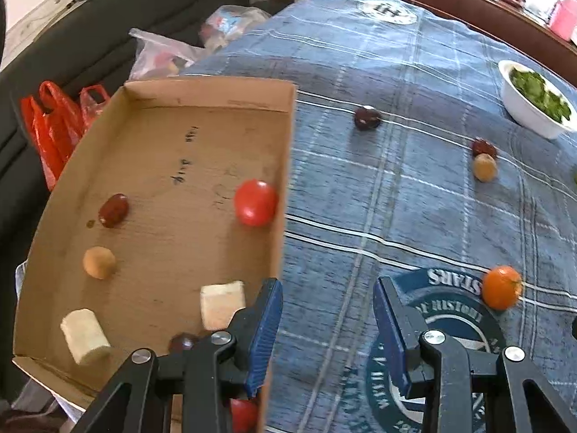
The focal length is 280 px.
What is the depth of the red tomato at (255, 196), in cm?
20.3
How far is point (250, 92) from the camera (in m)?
0.253
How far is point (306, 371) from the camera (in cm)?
15.8
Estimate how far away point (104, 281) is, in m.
0.159
